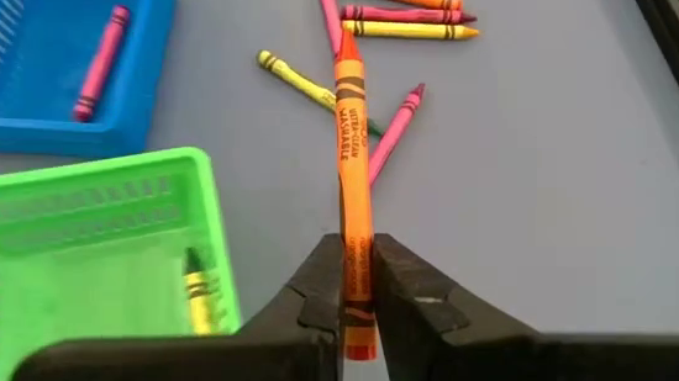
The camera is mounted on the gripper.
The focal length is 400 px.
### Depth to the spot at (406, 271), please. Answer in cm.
Approx. 8.1 centimetres

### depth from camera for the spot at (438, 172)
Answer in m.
Approx. 0.234 metres

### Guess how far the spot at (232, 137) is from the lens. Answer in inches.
Approx. 9.0 inches

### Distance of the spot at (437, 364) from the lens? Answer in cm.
Approx. 6.2 centimetres

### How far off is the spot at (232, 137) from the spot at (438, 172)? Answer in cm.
Approx. 12.0 centimetres

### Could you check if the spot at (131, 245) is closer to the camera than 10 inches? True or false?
True

